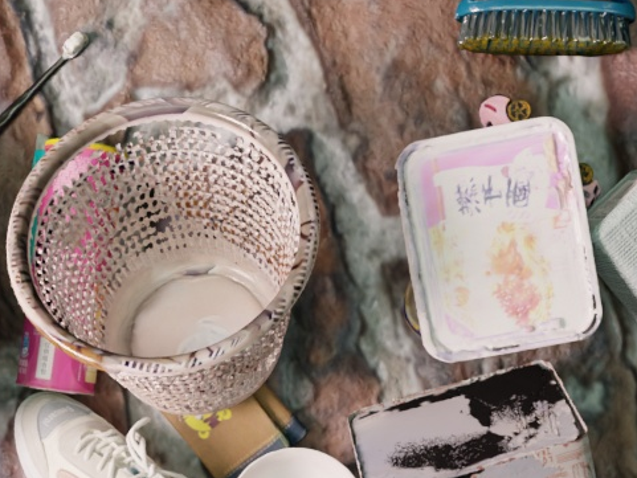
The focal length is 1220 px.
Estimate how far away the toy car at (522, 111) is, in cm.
99.5
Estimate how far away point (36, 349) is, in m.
1.006
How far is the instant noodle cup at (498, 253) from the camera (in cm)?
95.1
